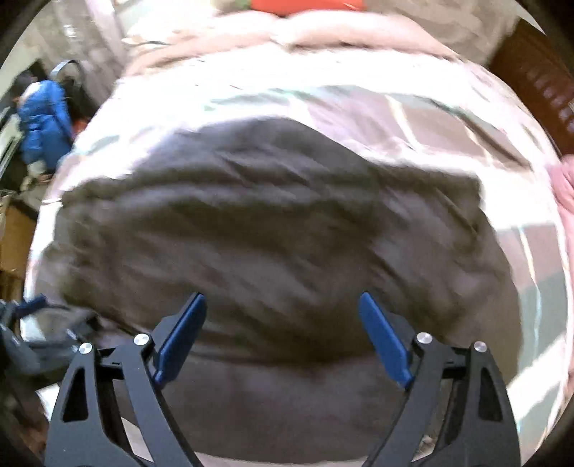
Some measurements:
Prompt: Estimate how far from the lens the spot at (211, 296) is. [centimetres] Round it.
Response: approx. 18 cm

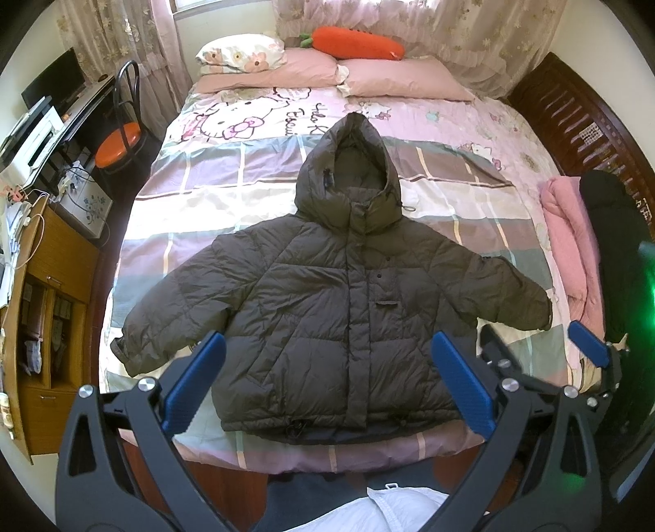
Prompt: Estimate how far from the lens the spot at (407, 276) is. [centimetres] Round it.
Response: approx. 57 cm

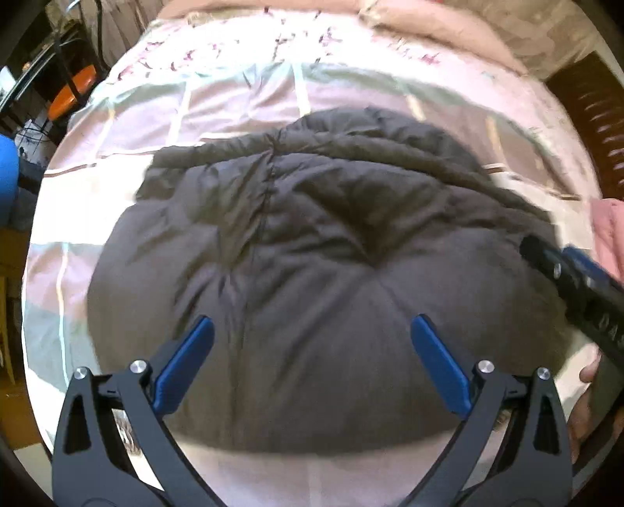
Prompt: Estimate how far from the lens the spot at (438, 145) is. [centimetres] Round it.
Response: approx. 21 cm

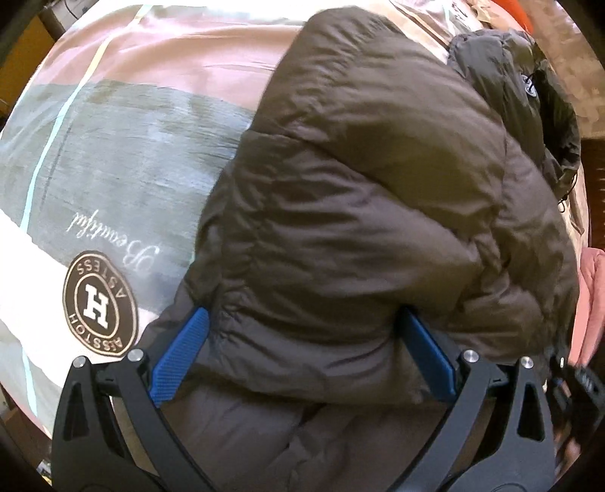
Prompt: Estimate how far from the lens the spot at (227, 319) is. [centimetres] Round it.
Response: approx. 10 cm

